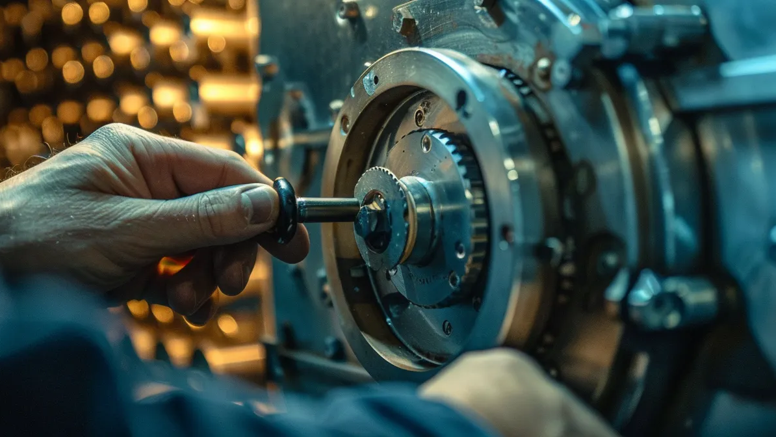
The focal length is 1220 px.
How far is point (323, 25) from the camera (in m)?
0.822
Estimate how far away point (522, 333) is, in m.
0.624
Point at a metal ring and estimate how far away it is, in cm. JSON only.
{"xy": [500, 183], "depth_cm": 62.4}
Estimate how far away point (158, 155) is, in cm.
77.8
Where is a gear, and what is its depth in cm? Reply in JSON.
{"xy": [476, 207], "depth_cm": 65.5}
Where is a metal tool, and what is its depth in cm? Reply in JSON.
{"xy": [309, 210], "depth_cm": 68.8}
